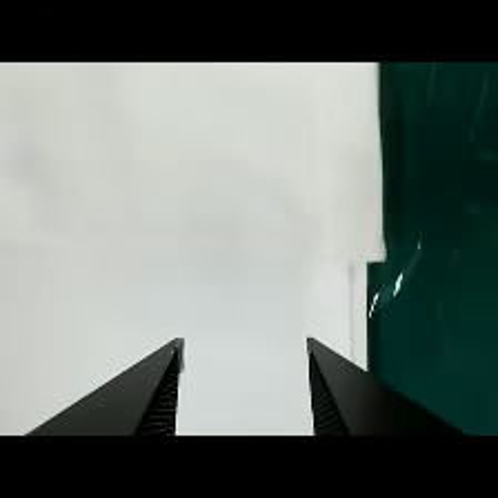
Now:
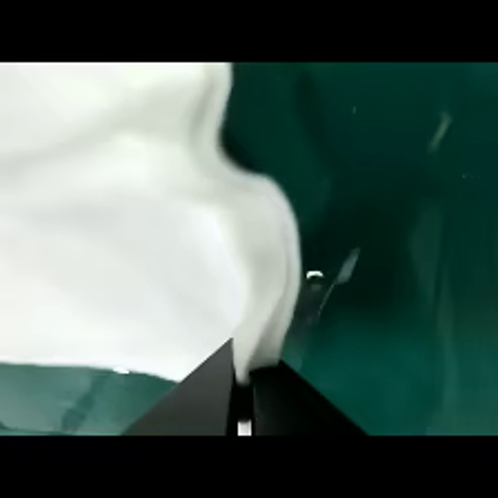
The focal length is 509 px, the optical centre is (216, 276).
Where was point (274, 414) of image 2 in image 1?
on the gripper
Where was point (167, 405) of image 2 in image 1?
on the gripper
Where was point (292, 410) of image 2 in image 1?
on the gripper
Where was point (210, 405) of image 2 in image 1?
on the gripper
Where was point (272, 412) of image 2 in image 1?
on the gripper
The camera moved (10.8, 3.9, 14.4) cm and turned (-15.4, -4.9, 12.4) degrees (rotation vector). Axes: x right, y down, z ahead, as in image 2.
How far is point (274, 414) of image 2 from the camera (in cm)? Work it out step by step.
Match in image 1: it moves with the camera, so can't triangulate
Estimated depth ~ 11.7 cm
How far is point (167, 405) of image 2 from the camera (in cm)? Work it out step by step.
Match in image 1: it moves with the camera, so can't triangulate
Estimated depth ~ 11.8 cm
